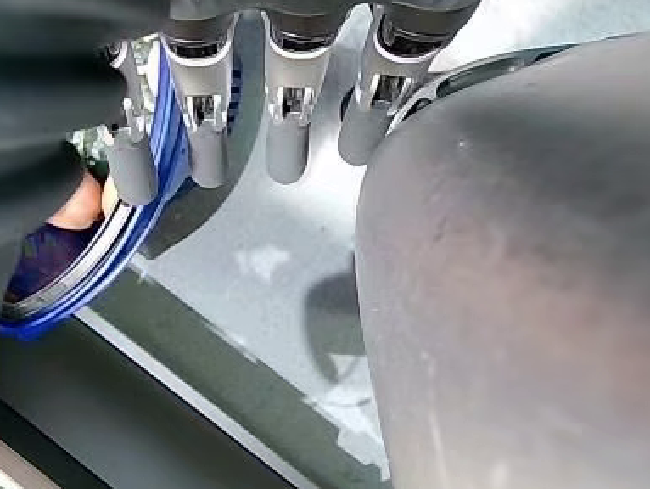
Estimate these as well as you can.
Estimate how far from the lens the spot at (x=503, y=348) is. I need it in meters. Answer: Looks like 0.094 meters.
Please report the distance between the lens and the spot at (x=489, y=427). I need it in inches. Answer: Maybe 3.5 inches.
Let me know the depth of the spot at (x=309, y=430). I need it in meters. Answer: 0.724 meters or so.
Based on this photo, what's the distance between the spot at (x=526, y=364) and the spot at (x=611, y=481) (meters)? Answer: I'd say 0.020 meters.
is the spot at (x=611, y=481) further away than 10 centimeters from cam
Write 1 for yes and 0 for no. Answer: 0
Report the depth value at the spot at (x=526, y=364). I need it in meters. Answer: 0.089 meters or so.
